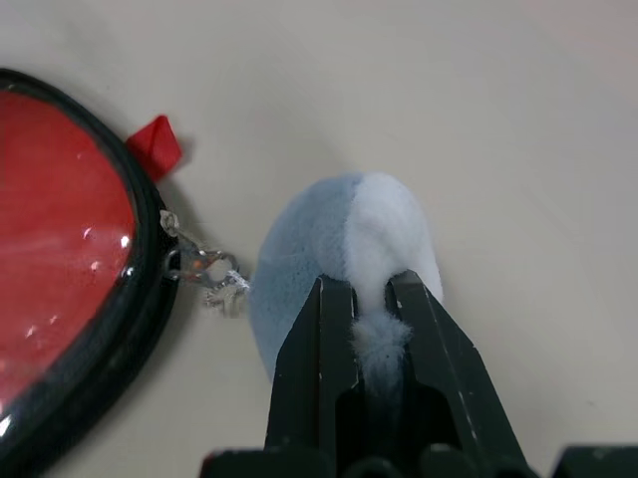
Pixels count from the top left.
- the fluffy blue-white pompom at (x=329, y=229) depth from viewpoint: 3.7 inches
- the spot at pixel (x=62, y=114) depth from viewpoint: 6.8 inches
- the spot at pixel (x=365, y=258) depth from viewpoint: 3.4 inches
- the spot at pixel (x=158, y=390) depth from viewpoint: 5.9 inches
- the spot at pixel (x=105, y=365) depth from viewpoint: 5.4 inches
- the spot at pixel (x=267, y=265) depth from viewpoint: 4.4 inches
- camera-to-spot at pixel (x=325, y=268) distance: 3.6 inches
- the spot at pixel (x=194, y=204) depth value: 7.2 inches
